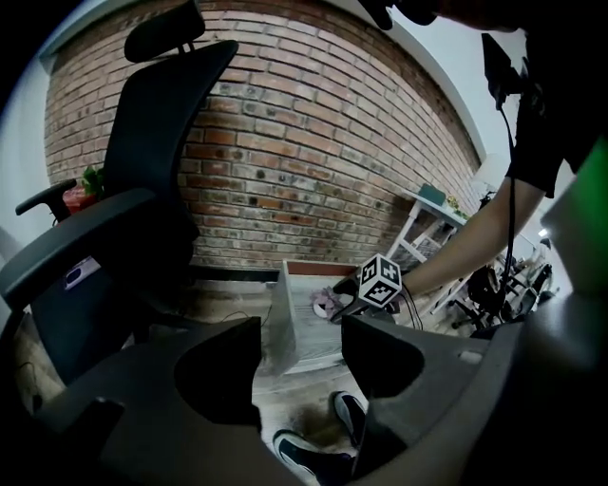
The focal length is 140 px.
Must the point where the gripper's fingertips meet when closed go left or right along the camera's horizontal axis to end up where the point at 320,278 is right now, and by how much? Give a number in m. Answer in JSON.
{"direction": "right", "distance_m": 0.058}

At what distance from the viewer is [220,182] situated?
1.656ft

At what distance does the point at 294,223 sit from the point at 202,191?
437 mm

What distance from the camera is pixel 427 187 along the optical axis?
23.67 inches

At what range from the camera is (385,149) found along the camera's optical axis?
576 millimetres

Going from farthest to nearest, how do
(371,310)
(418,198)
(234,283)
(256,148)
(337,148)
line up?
(234,283) → (418,198) → (337,148) → (256,148) → (371,310)

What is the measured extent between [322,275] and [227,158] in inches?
23.03

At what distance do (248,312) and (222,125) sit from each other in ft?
2.73

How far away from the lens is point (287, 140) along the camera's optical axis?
1.582 feet

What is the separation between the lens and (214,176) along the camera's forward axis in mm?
483

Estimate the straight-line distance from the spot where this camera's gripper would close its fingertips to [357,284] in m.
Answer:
0.29

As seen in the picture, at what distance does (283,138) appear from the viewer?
47.1 cm

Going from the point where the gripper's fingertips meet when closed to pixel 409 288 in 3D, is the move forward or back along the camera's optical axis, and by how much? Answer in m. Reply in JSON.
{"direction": "forward", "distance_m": 0.167}

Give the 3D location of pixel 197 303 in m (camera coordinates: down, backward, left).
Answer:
(0.301, -0.611, 0.544)

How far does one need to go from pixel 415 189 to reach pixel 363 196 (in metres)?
0.43

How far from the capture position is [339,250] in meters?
0.89

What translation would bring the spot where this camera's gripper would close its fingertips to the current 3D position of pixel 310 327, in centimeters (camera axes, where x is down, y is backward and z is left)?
(17.2, -25.2, -1.1)

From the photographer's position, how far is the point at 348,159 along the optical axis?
0.58 meters

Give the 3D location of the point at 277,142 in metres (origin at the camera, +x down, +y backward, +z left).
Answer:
(-0.389, -0.476, 0.096)

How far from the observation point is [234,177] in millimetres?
510

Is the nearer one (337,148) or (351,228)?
(337,148)

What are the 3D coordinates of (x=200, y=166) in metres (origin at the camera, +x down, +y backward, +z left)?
(-0.303, -0.447, 0.395)

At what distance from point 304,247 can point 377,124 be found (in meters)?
0.72

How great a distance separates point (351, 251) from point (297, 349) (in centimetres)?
76.5

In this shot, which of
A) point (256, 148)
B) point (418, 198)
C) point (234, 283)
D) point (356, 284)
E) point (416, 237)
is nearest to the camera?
point (356, 284)

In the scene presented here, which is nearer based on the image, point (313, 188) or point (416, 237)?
point (313, 188)
